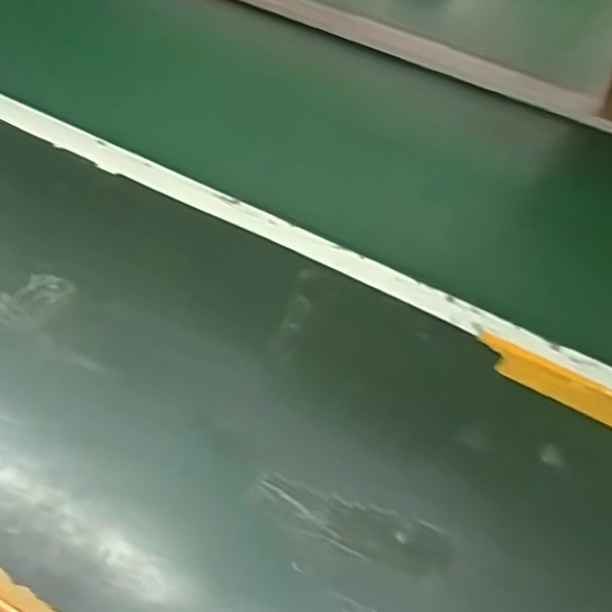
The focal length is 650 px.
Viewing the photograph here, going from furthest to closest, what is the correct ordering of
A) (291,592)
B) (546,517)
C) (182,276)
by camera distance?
(182,276) > (546,517) > (291,592)

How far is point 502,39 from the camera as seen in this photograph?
4.159ft

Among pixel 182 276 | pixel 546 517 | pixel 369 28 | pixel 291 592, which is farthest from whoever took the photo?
pixel 369 28

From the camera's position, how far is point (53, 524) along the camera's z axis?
0.492 m

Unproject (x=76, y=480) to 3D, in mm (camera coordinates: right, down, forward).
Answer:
(-191, 145, 518)

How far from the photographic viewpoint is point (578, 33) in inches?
50.26

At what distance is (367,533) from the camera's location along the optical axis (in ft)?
1.766

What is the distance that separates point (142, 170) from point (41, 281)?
0.570ft

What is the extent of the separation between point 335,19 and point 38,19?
49.5cm

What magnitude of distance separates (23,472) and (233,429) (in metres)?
0.190

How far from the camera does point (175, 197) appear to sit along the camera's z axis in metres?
0.674

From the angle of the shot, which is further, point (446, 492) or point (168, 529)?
point (446, 492)

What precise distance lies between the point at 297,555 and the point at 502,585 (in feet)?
0.523

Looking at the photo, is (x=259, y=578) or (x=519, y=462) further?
(x=519, y=462)

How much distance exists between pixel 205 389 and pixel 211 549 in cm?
14.9

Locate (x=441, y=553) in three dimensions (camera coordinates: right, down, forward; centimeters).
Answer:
(10.1, 19.4, 54.1)

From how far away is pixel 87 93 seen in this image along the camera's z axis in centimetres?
109.4

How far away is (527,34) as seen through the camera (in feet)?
4.166

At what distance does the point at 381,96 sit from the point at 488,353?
48.2cm

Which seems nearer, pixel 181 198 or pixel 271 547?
pixel 271 547

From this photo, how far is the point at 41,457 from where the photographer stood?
516 millimetres

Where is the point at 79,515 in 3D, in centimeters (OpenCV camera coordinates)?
(-18.1, 16.7, 50.0)

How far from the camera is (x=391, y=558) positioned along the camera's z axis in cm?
53.0
